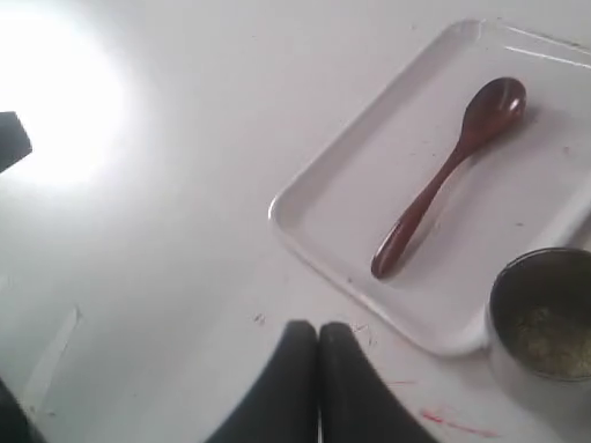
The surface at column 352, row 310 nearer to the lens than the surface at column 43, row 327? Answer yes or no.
yes
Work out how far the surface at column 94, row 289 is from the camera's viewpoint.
489 millimetres
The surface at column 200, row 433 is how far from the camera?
381 millimetres
